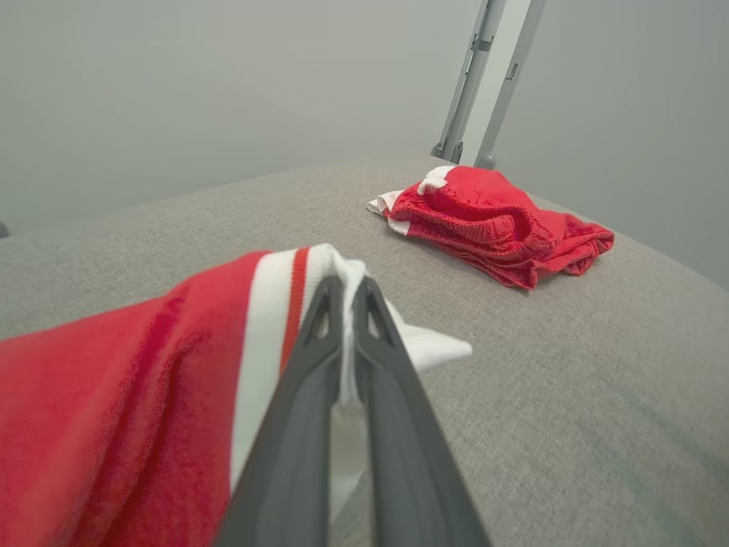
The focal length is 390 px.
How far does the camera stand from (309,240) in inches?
11.05

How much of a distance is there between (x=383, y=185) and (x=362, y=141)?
0.52 metres

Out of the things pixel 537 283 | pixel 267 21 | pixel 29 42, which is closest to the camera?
pixel 537 283

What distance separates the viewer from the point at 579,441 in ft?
0.65

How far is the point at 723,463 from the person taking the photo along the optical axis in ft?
0.69

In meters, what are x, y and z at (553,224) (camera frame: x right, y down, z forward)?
(0.141, -0.037, 0.290)

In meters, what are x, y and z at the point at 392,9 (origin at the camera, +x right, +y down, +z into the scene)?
(0.054, -0.507, 0.723)

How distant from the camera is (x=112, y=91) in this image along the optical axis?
48.1 centimetres

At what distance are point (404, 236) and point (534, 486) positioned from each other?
0.19 metres

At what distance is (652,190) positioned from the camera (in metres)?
0.69

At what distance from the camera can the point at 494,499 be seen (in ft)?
0.54

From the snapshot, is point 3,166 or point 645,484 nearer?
point 645,484

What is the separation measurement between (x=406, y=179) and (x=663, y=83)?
55.0cm

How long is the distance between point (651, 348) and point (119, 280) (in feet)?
1.14

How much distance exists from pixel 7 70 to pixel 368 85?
1.932 ft

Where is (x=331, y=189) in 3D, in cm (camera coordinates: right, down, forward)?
(-3.1, -7.9, 36.5)

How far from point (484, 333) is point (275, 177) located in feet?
0.80

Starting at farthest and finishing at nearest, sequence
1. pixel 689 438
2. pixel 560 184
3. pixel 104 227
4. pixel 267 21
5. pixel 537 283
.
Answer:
1. pixel 560 184
2. pixel 267 21
3. pixel 537 283
4. pixel 104 227
5. pixel 689 438

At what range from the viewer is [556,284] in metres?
0.31

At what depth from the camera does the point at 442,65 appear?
89.5cm

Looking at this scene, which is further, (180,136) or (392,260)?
(180,136)

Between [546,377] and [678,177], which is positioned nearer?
[546,377]

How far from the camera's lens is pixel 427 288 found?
0.26m
